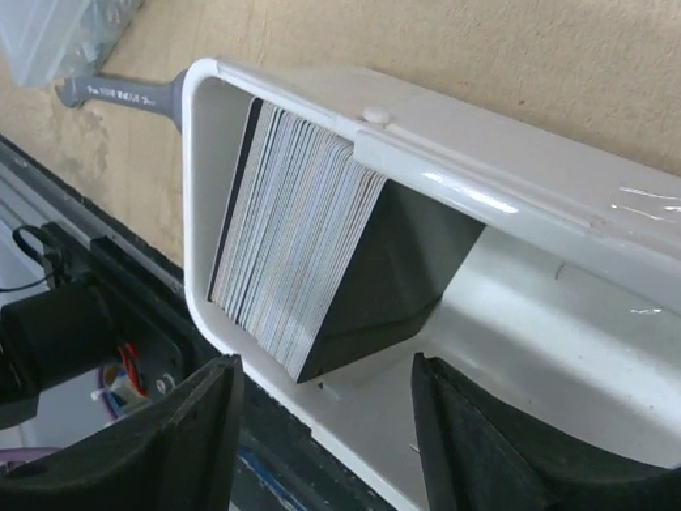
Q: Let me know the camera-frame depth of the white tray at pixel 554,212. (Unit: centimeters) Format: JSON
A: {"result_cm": 9.9}
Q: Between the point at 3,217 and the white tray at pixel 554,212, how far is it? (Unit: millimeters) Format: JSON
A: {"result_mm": 571}
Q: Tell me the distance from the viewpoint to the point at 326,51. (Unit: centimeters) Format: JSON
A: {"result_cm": 20.4}
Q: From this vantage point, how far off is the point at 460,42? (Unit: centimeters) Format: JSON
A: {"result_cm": 16.8}
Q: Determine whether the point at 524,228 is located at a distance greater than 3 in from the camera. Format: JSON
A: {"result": true}
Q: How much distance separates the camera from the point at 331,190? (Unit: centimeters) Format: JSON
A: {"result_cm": 14.3}
